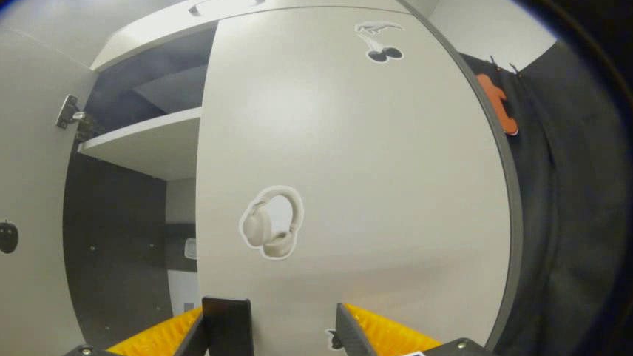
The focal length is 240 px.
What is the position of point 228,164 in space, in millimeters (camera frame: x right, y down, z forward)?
(-60, -11, 154)

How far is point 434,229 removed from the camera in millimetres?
149

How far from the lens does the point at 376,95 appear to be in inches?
6.84

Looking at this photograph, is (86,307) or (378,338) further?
(86,307)

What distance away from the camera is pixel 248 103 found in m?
0.167

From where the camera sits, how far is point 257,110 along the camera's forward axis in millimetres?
166

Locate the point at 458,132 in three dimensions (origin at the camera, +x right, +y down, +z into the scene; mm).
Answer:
(121, -47, 170)

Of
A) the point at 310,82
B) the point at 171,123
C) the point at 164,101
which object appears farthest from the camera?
the point at 164,101

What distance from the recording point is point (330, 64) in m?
0.181

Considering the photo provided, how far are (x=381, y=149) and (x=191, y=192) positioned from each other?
0.392 m

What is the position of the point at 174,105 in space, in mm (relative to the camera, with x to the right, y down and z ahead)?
(-280, -182, 402)

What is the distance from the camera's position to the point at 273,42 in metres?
0.187

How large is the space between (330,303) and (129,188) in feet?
1.227

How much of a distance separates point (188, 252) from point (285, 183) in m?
0.363

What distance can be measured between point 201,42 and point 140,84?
155 mm

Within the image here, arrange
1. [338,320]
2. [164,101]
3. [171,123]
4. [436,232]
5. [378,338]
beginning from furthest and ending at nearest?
[164,101] → [171,123] → [436,232] → [338,320] → [378,338]

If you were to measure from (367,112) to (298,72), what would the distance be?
66mm

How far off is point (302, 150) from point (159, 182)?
14.82 inches

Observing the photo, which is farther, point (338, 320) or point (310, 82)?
point (310, 82)

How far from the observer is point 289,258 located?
0.140 m

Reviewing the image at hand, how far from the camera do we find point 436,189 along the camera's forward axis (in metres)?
0.156

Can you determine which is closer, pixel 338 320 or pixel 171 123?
pixel 338 320

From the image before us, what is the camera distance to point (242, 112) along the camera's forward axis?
0.165 metres
